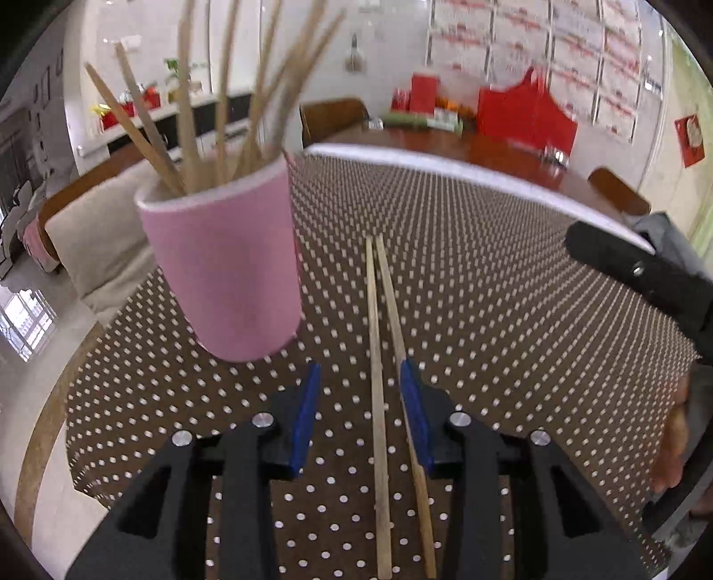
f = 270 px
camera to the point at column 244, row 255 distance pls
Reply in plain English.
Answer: The depth is 11.5 centimetres.
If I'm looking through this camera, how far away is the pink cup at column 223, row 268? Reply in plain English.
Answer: Roughly 11.3 centimetres.
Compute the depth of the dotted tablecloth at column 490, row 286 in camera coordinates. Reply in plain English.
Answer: I'd estimate 21.4 centimetres.
